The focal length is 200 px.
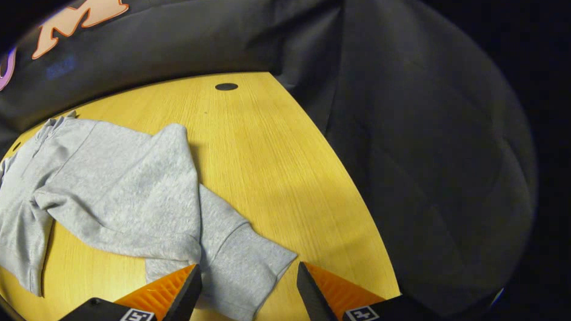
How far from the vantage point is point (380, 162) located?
55.1 cm

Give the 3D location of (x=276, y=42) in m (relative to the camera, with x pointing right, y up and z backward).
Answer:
(-0.004, 0.416, -0.494)

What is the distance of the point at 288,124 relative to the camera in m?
0.335

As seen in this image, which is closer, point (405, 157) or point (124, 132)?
point (124, 132)

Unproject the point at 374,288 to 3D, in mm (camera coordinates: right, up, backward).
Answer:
(103, -141, -145)

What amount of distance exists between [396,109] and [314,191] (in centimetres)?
41.7

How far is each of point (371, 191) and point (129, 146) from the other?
2.154 ft

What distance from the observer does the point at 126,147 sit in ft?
0.722

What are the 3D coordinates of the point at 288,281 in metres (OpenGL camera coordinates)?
(0.008, -0.121, -0.142)

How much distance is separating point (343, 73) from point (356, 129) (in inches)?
8.86

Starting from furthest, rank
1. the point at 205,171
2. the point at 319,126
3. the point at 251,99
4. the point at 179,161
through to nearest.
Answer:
the point at 319,126 > the point at 251,99 > the point at 205,171 > the point at 179,161

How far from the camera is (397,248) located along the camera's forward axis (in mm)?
490

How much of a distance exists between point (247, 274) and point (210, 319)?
0.060 meters

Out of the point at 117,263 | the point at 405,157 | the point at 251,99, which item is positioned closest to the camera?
the point at 117,263

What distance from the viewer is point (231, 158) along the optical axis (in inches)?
9.78

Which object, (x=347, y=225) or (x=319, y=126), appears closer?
(x=347, y=225)

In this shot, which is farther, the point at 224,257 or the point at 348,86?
the point at 348,86

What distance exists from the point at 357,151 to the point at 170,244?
0.619 metres

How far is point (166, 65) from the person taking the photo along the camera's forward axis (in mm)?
420

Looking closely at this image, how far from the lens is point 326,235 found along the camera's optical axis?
0.188 m

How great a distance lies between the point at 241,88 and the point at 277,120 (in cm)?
16.9

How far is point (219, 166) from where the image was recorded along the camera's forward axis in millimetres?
235

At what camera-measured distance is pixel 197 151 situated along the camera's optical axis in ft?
0.819
